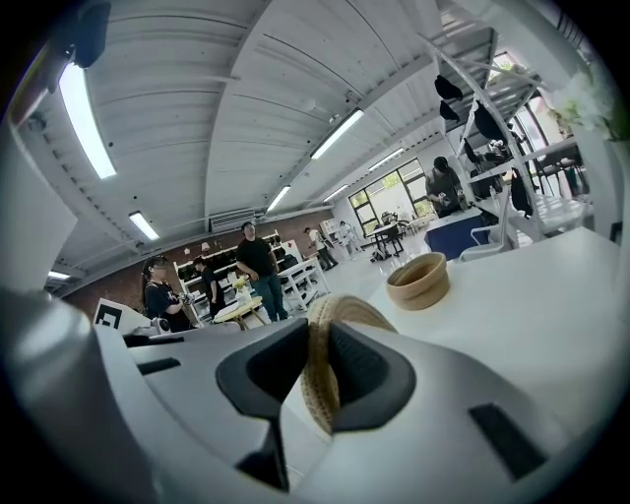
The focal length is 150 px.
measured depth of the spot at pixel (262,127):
1.75 meters
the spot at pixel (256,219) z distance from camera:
4.50 meters
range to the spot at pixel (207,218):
3.12 meters
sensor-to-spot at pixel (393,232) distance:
4.01 meters
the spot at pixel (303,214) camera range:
5.27 meters
